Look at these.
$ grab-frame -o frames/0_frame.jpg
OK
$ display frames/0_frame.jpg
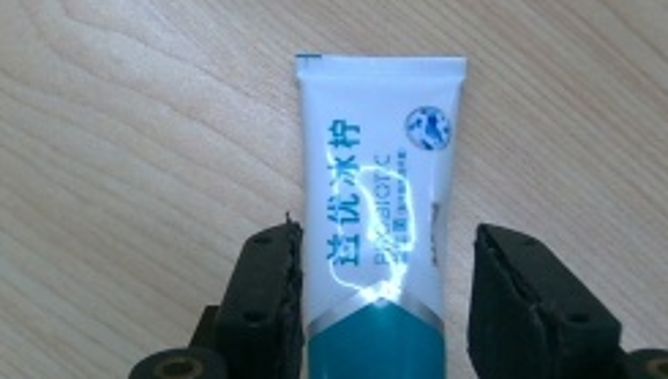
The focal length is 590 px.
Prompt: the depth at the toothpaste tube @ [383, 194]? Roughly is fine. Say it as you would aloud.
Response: six inches

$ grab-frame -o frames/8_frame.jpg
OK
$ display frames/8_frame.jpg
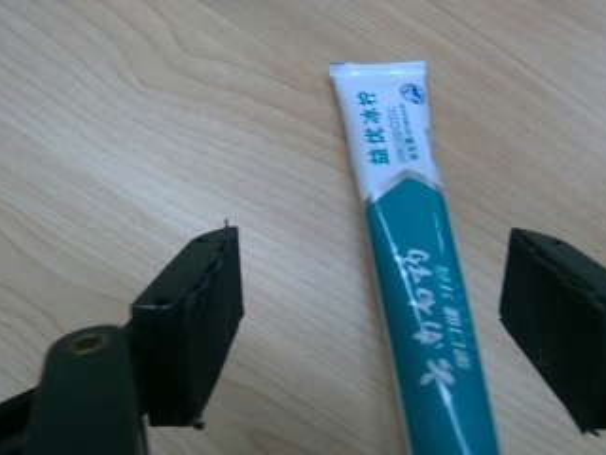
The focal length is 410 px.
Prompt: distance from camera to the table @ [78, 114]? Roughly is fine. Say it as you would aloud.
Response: seven inches

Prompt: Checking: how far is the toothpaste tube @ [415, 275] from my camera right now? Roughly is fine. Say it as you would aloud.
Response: six inches

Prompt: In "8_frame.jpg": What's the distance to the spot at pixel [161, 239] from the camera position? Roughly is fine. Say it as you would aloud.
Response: seven inches

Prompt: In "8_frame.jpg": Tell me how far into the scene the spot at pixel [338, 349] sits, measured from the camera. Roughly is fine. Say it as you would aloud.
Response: six inches

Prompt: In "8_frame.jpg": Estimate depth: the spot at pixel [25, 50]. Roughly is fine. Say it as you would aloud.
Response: eight inches

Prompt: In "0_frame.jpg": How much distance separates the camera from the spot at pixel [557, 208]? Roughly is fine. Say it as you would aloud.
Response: six inches

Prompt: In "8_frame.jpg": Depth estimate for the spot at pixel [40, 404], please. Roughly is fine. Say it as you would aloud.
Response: two inches

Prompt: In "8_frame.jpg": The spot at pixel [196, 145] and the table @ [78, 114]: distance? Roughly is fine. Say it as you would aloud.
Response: two inches

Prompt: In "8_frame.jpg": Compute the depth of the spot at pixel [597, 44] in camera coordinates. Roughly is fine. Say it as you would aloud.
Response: eight inches

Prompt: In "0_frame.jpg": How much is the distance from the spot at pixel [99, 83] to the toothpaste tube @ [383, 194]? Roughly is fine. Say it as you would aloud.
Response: three inches

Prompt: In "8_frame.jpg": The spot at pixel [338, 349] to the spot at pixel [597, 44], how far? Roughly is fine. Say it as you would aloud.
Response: eight inches

